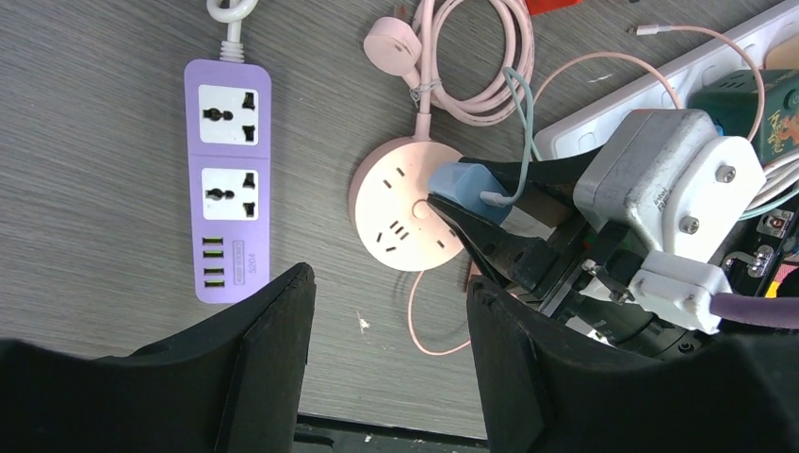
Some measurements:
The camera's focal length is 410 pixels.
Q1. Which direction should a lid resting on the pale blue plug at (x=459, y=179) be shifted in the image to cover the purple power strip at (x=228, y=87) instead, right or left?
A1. left

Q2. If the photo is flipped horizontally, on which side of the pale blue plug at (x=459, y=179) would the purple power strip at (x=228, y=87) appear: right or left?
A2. right

